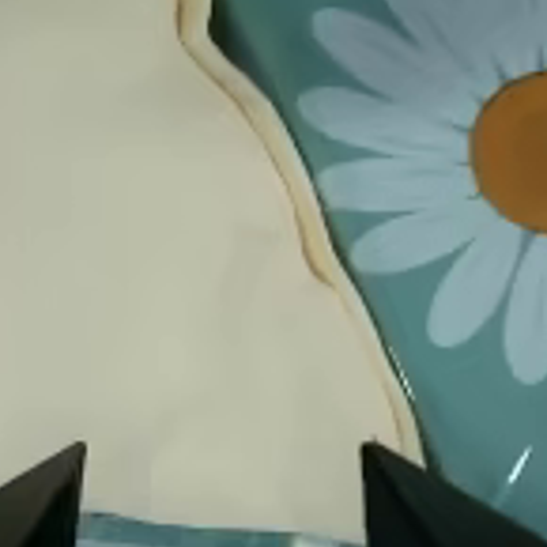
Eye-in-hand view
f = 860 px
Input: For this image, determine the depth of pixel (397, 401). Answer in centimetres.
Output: 24.8 centimetres
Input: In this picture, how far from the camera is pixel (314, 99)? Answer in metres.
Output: 0.208 metres
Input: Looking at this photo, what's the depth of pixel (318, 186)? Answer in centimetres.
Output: 22.1 centimetres
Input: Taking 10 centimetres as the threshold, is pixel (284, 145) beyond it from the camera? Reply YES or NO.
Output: YES
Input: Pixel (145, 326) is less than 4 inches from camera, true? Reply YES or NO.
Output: NO
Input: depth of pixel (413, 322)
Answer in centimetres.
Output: 23.2 centimetres
